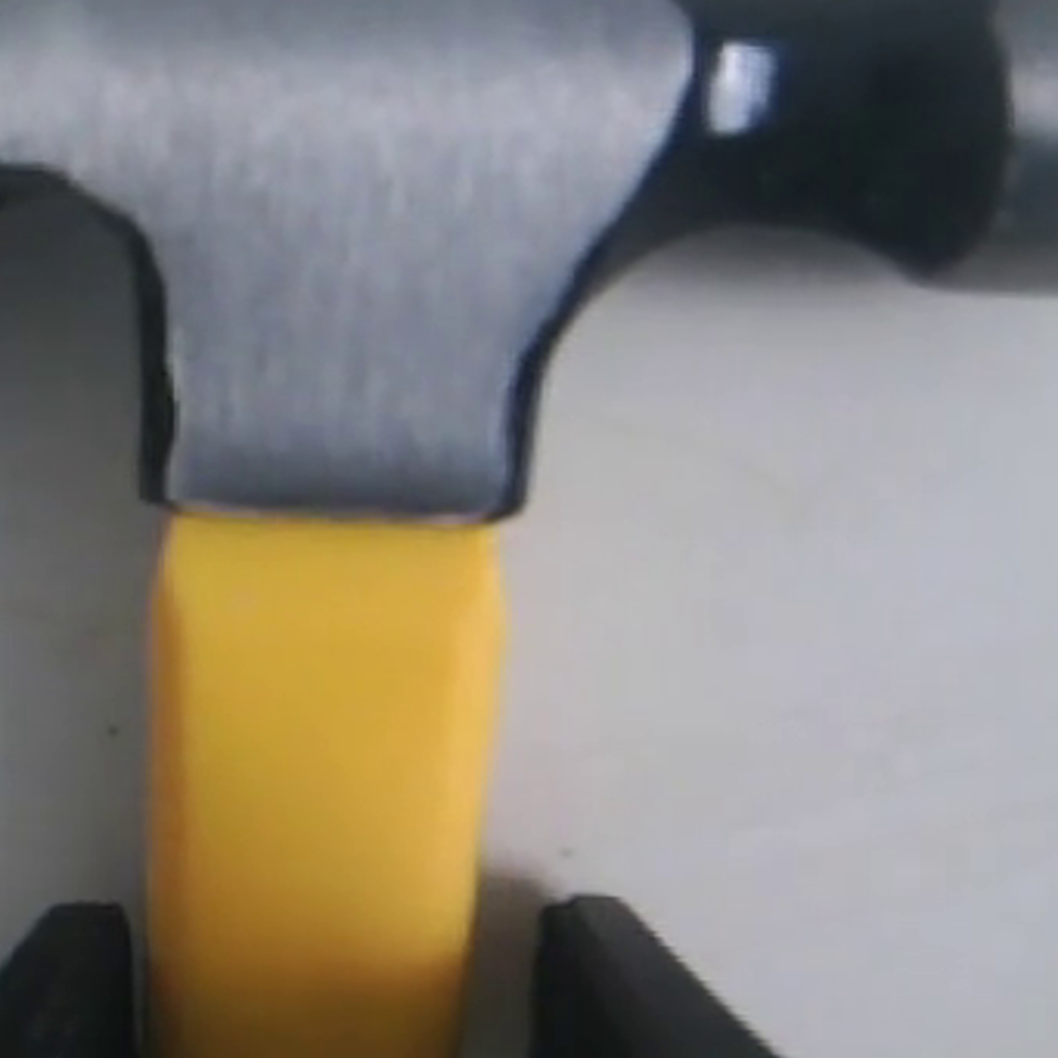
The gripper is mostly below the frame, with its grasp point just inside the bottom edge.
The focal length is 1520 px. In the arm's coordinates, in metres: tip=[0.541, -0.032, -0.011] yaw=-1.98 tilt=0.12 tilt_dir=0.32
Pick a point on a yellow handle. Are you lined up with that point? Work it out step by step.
Yellow handle: pixel (321, 650)
Spot straight below the gripper: (339, 1019)
Offset right in the image ≈ -0.002 m
Offset up in the image ≈ 0.034 m
Image right, in the arm's axes = (cos(yaw), sin(yaw)) = (cos(-1.98), sin(-1.98)) = (-0.398, -0.917)
Image up, in the arm's axes = (-sin(yaw), cos(yaw)) = (0.917, -0.398)
Move = offset right × image right + offset up × image up = -0.002 × (-0.398, -0.917) + 0.034 × (0.917, -0.398) = (0.032, -0.012) m
Goal = tip + move = (0.541, -0.032) + (0.032, -0.012) = (0.573, -0.044) m
Distance to move = √(0.032² + (-0.012)²) = 0.034 m
Lined up (within 0.02 m)? 0.034 ≥ 0.02, so no
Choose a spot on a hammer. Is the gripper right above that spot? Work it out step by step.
Hammer: pixel (376, 134)
Spot straight below the gripper: (339, 1019)
Offset right in the image ≈ 0.001 m
Offset up in the image ≈ 0.066 m
Image right, in the arm's axes = (cos(yaw), sin(yaw)) = (cos(-1.98), sin(-1.98)) = (-0.398, -0.917)
Image up, in the arm's axes = (-sin(yaw), cos(yaw)) = (0.917, -0.398)
Move = offset right × image right + offset up × image up = 0.001 × (-0.398, -0.917) + 0.066 × (0.917, -0.398) = (0.060, -0.027) m
Goal = tip + move = (0.541, -0.032) + (0.060, -0.027) = (0.601, -0.059) m
Distance to move = √(0.060² + (-0.027)²) = 0.066 m
Lined up (within 0.02 m)? 0.066 ≥ 0.02, so no
